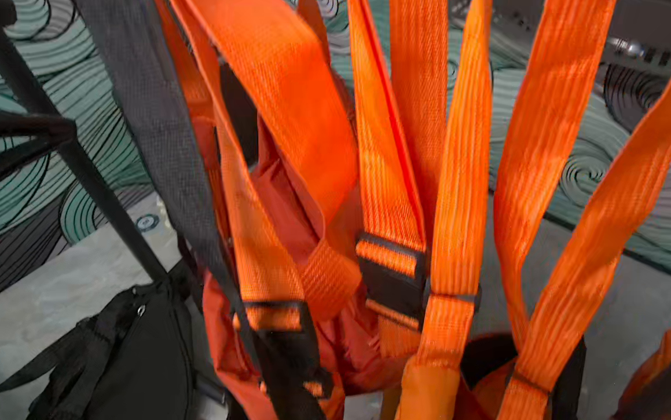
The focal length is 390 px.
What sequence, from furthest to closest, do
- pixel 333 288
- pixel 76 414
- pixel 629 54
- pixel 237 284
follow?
pixel 76 414 → pixel 629 54 → pixel 333 288 → pixel 237 284

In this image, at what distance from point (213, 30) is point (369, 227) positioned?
0.354 feet

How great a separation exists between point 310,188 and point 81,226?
74.5cm

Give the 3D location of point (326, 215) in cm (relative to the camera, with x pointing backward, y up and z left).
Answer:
(-19.5, -0.3, 0.3)

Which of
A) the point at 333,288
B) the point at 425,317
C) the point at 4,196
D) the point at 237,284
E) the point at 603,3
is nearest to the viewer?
the point at 603,3

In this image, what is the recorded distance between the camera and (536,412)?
21.9 cm

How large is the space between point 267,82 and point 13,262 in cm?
76.7

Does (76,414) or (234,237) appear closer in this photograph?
(234,237)

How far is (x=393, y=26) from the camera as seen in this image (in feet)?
0.526

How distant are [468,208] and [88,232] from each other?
0.815 m

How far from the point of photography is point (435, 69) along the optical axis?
0.160m

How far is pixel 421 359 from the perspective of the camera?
21.5 centimetres

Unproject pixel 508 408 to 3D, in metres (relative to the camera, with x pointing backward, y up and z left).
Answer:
(-0.227, -0.115, -0.108)

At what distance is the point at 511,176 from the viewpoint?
15.9cm

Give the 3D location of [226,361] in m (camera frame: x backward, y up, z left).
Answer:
(-0.311, -0.109, 0.080)

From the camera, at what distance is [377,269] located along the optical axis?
0.692 feet

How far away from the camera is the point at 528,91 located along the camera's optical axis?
13.5 centimetres

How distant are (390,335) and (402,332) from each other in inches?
0.61

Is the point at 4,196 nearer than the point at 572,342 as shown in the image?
No

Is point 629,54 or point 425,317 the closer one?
point 425,317

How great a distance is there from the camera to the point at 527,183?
0.509ft

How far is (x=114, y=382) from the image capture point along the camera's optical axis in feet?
1.733

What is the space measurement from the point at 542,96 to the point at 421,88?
5.0cm
